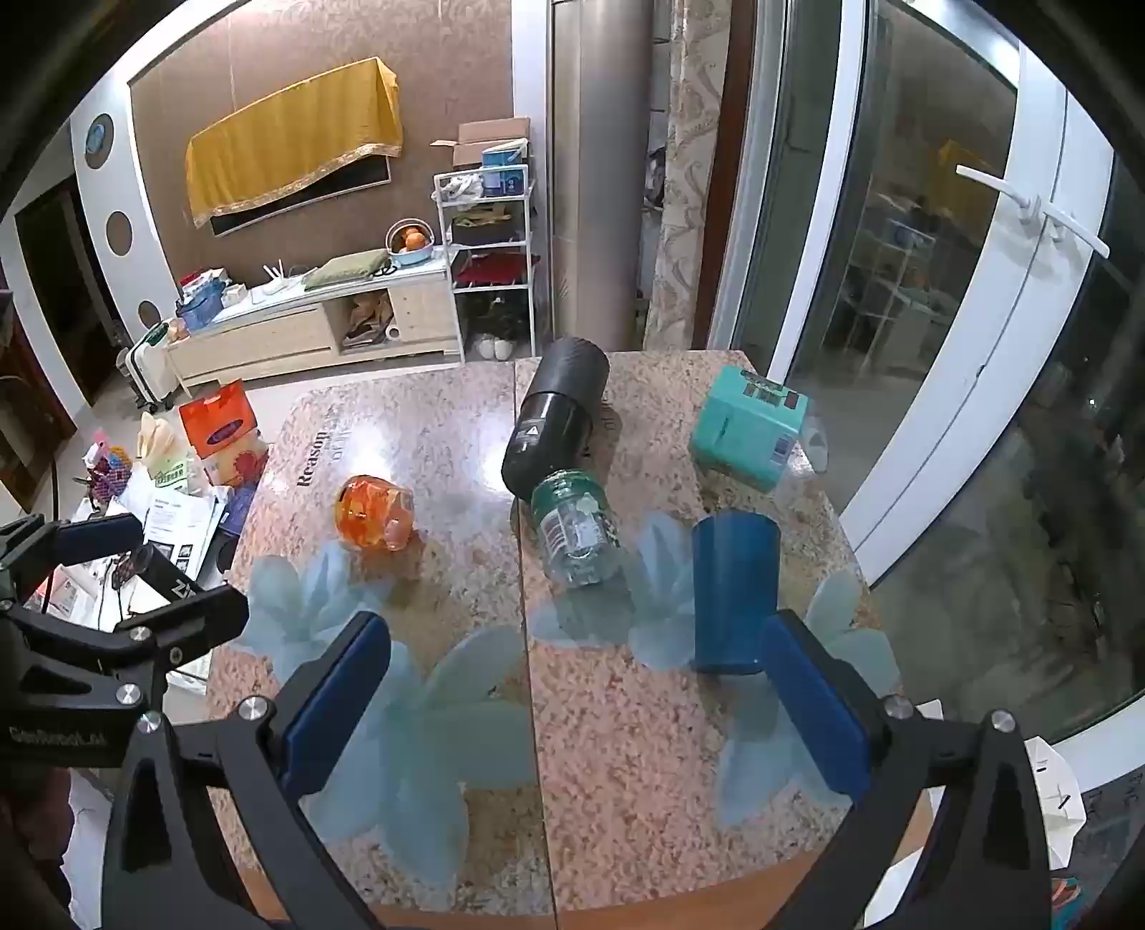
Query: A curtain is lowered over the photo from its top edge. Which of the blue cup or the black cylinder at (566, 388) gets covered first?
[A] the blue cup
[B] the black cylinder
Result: [B] the black cylinder
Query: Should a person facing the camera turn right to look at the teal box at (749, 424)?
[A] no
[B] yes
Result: [A] no
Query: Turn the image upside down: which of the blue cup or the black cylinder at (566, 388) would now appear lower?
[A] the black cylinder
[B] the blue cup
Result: [A] the black cylinder
